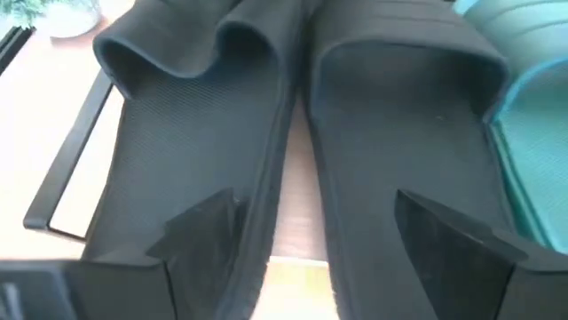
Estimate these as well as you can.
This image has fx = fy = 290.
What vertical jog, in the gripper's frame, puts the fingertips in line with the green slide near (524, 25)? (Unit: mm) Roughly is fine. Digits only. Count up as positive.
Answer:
69
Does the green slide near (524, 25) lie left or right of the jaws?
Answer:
right
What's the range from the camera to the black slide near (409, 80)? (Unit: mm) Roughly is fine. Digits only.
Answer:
161
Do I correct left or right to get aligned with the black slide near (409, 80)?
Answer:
right
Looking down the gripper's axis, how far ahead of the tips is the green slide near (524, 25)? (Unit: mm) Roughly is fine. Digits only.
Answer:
66
